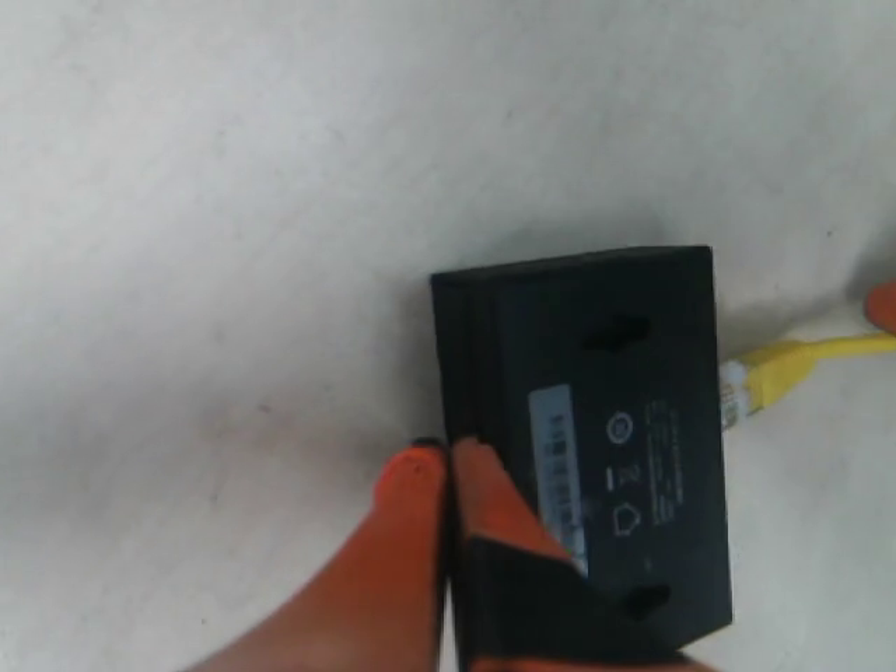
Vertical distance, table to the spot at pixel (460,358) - 0.016 m.
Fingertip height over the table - 0.026 m.
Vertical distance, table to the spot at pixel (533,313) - 0.031 m.
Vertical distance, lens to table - 0.130 m.
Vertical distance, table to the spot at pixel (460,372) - 0.016 m.
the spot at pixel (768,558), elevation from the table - 0.000 m.
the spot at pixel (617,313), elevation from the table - 0.032 m.
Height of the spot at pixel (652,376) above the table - 0.032 m.
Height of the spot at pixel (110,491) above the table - 0.000 m.
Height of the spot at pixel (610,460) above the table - 0.032 m.
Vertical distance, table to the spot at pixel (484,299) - 0.028 m.
